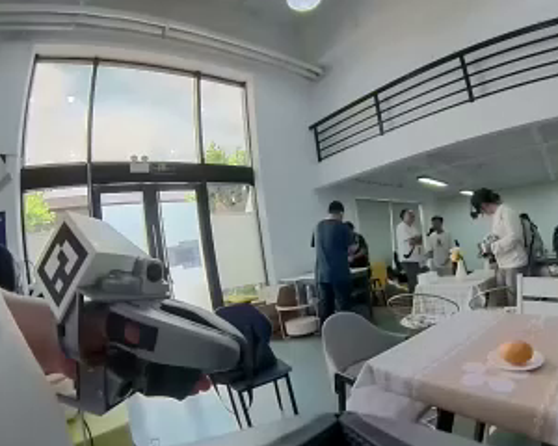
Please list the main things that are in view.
The photo shows a bread roll on a plate, a covered table, chairs, several people, large windows, a railing and a hand-held device with a patterned marker.
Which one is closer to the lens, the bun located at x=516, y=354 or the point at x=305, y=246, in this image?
bun located at x=516, y=354
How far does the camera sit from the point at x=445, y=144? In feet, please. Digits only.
11.1
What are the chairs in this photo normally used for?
Sitting on
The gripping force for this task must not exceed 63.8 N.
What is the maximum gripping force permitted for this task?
The maximum permitted gripping force is 63.8 N.
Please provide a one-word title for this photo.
Gathering
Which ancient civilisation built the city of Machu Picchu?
Machu Picchu was built by the Inca civilisation.
